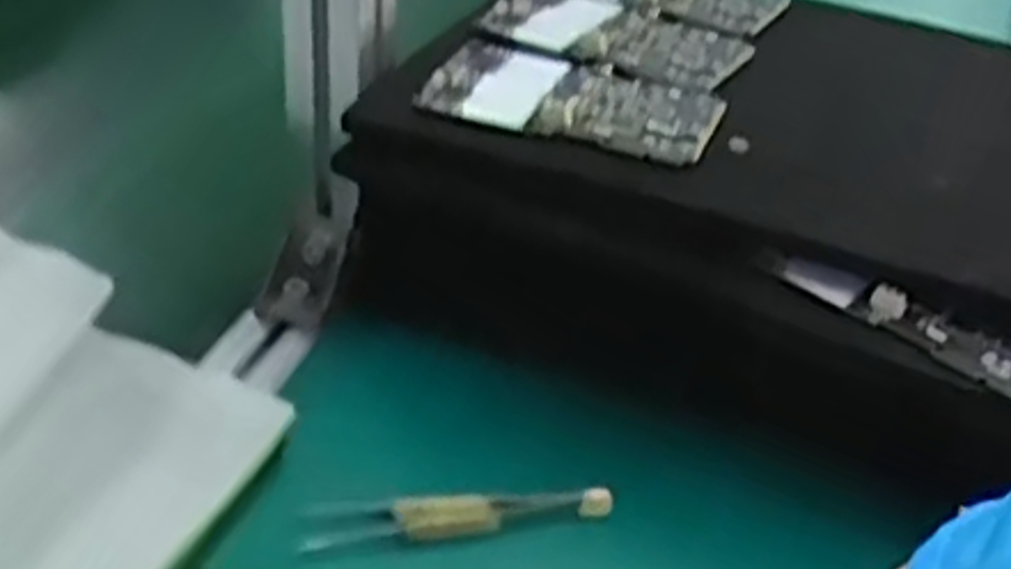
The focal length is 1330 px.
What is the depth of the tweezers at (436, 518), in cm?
53.9
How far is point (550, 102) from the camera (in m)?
0.61
